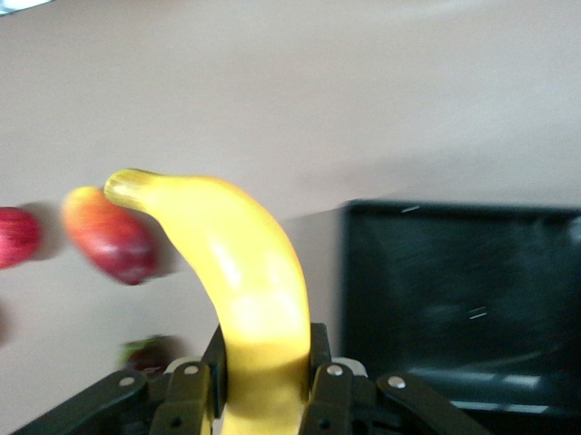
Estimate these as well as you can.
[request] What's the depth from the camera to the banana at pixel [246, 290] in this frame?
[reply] 0.126 m
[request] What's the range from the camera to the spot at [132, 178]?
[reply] 0.146 m
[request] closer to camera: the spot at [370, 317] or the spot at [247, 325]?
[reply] The spot at [247, 325]
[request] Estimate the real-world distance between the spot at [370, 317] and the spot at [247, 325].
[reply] 0.290 m
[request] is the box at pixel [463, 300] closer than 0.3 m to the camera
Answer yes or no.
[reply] No
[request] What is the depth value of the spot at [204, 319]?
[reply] 0.407 m
